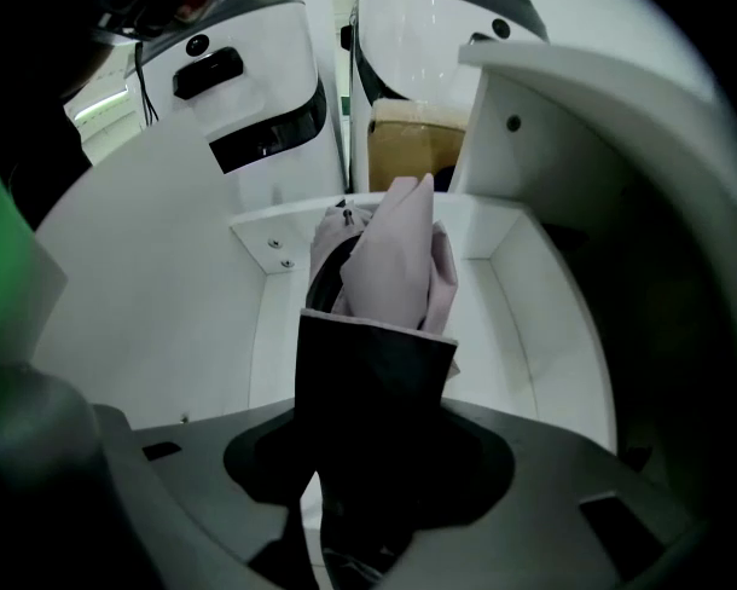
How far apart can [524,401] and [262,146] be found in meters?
0.766

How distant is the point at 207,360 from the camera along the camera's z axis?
0.112m

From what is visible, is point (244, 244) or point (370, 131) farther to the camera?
point (370, 131)

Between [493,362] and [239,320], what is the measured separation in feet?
0.886

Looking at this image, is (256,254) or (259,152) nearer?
(256,254)

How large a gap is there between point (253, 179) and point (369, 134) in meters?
0.456

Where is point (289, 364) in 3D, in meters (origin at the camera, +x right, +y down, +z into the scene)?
(-0.081, 0.071, 0.170)

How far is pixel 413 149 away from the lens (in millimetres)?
222

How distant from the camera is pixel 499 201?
0.536 ft

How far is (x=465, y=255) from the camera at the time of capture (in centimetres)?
22.0

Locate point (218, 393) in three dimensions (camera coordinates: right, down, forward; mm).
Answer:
(-127, 82, 115)

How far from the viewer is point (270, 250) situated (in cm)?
18.6

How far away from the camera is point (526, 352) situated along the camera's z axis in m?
0.168

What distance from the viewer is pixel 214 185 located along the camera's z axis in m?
0.123

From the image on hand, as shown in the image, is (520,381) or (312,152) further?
(312,152)

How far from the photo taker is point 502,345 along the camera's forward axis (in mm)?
176

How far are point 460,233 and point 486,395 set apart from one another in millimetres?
177

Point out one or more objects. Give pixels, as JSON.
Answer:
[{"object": "umbrella", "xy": [382, 308]}]
